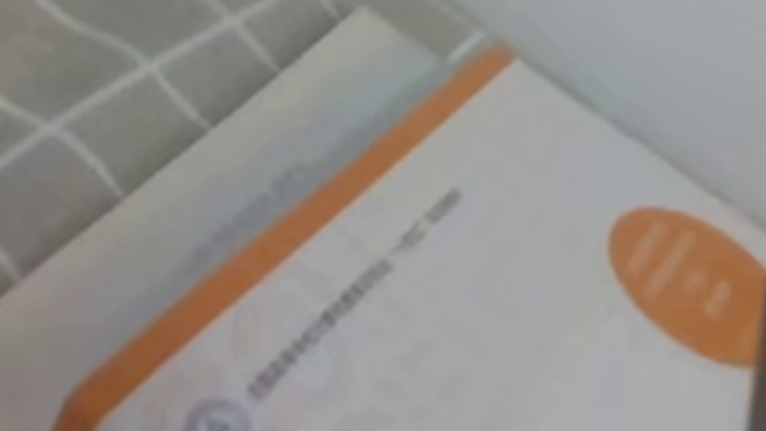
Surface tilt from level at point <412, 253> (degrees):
1
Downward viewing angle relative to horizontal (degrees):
38
